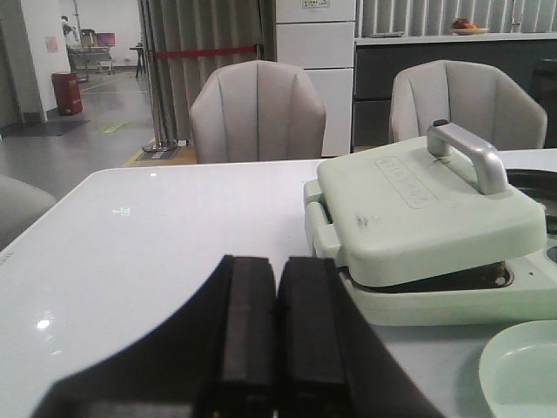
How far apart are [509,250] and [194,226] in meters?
0.424

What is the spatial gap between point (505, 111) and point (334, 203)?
44.32 inches

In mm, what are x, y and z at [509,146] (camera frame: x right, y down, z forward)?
(715, -133, 1335)

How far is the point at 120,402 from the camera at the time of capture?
0.189 ft

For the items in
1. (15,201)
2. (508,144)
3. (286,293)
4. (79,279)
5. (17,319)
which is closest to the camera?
(286,293)

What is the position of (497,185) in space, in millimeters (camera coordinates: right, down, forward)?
(190, -3, 375)

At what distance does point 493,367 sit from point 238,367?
338 mm

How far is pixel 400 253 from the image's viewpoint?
345 mm

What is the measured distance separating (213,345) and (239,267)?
36mm

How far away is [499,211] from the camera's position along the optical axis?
355mm

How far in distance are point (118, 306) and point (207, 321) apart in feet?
1.355

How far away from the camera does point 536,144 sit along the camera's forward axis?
1286mm

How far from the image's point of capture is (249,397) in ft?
0.234

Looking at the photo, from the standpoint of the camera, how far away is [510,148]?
4.377ft

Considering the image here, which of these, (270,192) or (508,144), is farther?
(508,144)

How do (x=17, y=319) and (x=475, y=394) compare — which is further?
(x=17, y=319)

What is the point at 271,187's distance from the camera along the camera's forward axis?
782 mm

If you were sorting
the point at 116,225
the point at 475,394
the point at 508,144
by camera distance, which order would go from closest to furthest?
the point at 475,394
the point at 116,225
the point at 508,144

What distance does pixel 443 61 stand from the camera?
1.404 m

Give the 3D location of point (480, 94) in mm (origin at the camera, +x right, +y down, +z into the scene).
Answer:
(637, -301, 1360)

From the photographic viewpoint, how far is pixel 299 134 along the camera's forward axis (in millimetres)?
1549

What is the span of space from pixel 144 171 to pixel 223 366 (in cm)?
86.5

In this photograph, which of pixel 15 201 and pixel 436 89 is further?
pixel 436 89
